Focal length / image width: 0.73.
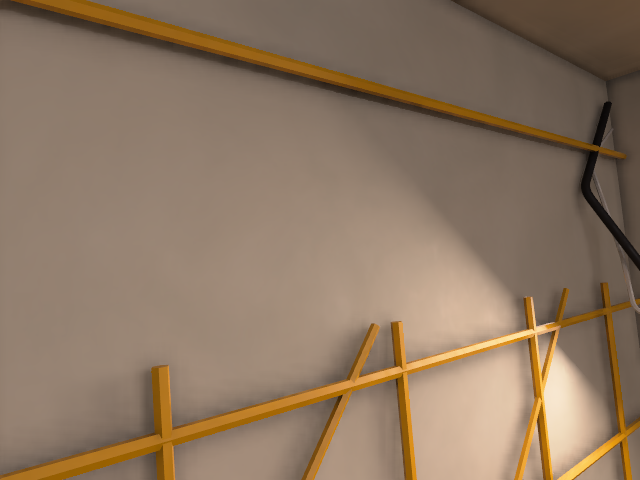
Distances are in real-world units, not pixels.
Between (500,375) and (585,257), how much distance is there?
0.565m

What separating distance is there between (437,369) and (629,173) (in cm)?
116.0

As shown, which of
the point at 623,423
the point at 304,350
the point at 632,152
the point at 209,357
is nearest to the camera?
the point at 209,357

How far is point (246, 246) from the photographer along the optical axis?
2.129 ft

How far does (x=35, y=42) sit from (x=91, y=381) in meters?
0.370

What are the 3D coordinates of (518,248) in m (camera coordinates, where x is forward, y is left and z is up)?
(1.121, -0.471, -0.020)

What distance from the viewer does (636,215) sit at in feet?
5.111

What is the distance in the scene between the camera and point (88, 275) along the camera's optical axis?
518mm

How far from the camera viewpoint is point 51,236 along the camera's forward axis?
0.499m

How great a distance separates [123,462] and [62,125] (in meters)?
0.376

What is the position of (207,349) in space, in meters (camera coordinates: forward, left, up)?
(0.597, 0.142, -0.138)

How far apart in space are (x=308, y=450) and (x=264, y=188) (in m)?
0.381

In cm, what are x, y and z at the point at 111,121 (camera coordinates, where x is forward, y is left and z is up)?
(55.1, 24.3, 13.8)

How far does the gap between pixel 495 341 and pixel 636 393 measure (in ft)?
2.913

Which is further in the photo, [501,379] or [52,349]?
[501,379]

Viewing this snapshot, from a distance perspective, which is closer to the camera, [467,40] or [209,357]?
[209,357]

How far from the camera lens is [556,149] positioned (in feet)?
4.310

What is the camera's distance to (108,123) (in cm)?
54.9

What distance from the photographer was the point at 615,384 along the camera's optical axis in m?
1.336

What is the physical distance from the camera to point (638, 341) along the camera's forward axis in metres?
1.557

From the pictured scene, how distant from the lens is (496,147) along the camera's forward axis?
1.107 m

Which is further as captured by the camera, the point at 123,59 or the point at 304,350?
the point at 304,350

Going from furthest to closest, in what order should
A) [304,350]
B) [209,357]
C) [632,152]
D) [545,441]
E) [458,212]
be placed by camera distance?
1. [632,152]
2. [545,441]
3. [458,212]
4. [304,350]
5. [209,357]
